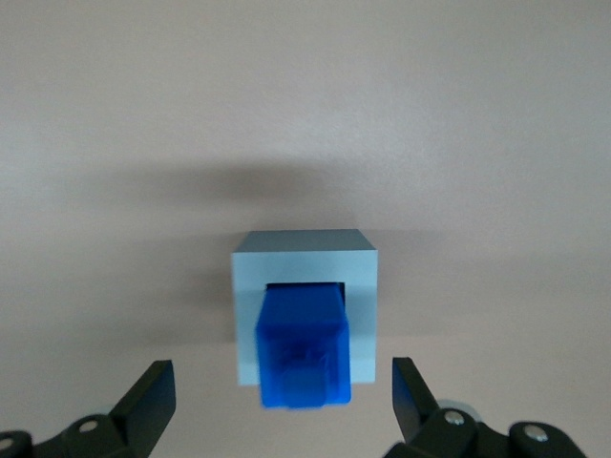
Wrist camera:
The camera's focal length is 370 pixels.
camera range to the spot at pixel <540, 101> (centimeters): 29.6
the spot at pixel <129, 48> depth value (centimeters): 28.2
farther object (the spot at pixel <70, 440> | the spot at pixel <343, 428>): spot at pixel <343, 428>
